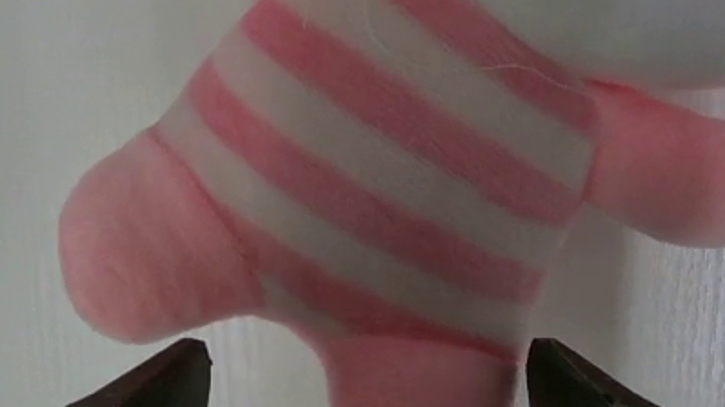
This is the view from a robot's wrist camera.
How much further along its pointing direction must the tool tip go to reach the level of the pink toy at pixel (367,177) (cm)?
1.0cm
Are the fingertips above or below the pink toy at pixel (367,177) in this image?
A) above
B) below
B
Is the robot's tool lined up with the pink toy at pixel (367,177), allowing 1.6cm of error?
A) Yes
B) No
B
